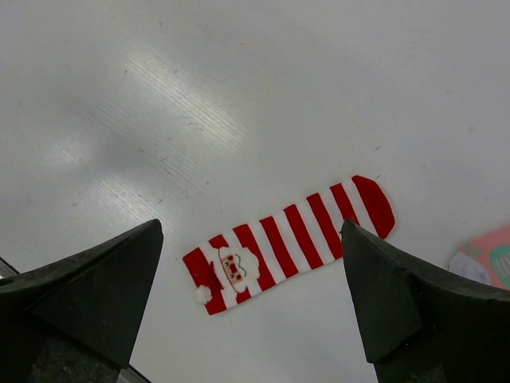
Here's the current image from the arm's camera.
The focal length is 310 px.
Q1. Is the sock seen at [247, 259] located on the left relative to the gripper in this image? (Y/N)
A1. Y

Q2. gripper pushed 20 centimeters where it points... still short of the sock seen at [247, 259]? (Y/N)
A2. N

